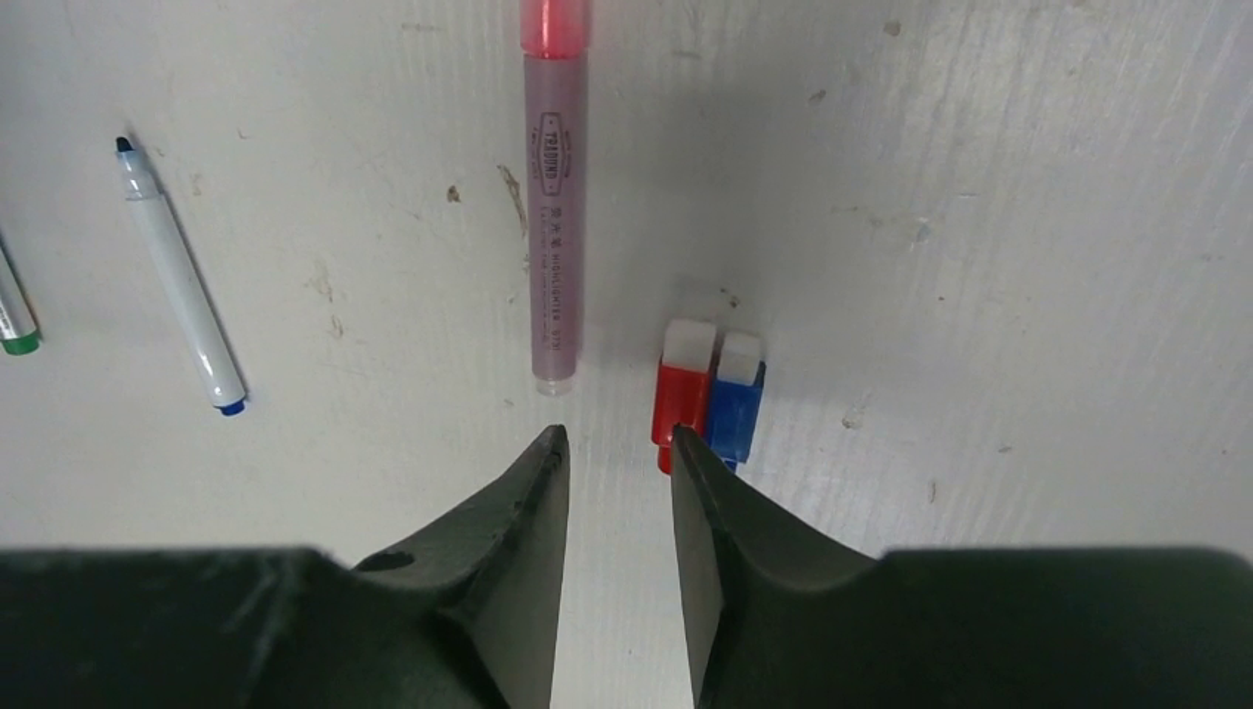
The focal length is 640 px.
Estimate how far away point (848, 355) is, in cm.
14.9
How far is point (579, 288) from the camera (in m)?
0.159
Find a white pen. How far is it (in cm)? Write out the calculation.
Position in the image: (149, 207)
Edge pixels: (119, 137), (236, 414)
Span in the image = sqrt((236 - 119)^2 + (414 - 137)^2) = 301 px
Physical span: about 8.7 cm
Distance from the camera = focal length * physical span / span in the image = 640 * 8.7 / 301 = 18.5 cm
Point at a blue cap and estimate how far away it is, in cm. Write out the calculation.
Position in the image: (733, 398)
Edge pixels: (708, 408), (757, 418)
Span in the image = sqrt((757 - 708)^2 + (418 - 408)^2) = 50 px
Physical span: about 1.2 cm
Distance from the camera = focal length * physical span / span in the image = 640 * 1.2 / 50 = 15.4 cm
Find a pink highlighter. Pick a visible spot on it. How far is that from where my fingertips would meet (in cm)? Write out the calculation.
Where the fingertips would meet: pixel (622, 436), depth: about 14.9 cm
Pink highlighter: pixel (563, 324), depth: about 16.0 cm
Forward = object depth - fingertip depth = 16.0 - 14.9 = 1.1 cm
Right of the fingertips: about -1.5 cm
Down from the fingertips: about -2.7 cm
Distance = sqrt(forward^2 + right^2 + down^2) = sqrt(1.1^2 + (-1.5)^2 + (-2.7)^2) = 3.3 cm
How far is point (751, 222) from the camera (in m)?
0.140
